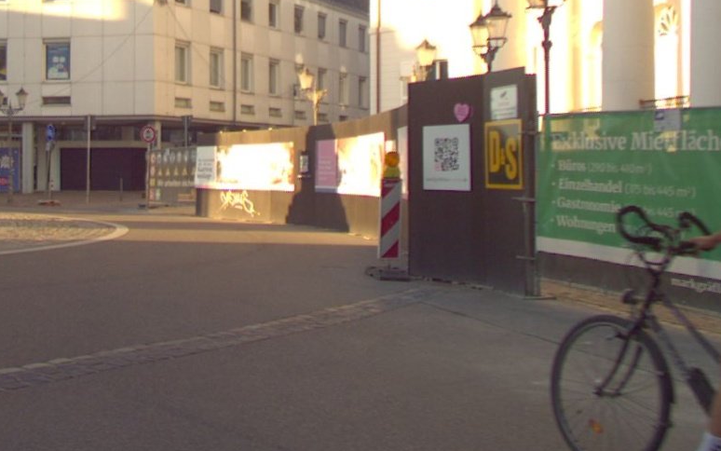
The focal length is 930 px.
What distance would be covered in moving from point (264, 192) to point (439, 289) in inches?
586

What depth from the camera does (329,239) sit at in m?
19.8

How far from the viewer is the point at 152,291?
10.1 m

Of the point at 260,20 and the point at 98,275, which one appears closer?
the point at 98,275

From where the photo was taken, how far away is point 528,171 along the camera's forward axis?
35.9 feet

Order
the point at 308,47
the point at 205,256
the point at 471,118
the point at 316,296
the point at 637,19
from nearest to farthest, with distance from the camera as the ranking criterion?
the point at 316,296 < the point at 471,118 < the point at 205,256 < the point at 637,19 < the point at 308,47

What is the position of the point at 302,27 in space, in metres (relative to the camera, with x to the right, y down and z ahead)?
(-3.42, -11.63, 56.49)

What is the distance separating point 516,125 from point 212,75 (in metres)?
38.7

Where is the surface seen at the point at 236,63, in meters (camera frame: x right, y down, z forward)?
(-6.48, -8.34, 49.17)

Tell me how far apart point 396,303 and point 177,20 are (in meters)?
36.3

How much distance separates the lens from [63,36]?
42.1 metres

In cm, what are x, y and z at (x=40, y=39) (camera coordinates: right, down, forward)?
(-1506, -858, 4206)

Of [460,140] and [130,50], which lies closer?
[460,140]

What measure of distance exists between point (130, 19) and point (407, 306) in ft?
116

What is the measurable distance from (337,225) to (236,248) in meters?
6.66

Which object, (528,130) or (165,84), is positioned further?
(165,84)

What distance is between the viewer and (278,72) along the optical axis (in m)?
53.7

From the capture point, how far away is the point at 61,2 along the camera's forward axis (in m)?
47.6

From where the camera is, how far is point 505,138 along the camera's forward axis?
1130cm

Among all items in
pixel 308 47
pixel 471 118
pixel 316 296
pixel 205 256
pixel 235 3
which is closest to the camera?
pixel 316 296

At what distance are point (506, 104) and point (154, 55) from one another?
33.3 metres

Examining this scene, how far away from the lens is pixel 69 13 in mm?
42051

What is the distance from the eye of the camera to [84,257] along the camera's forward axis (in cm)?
1297
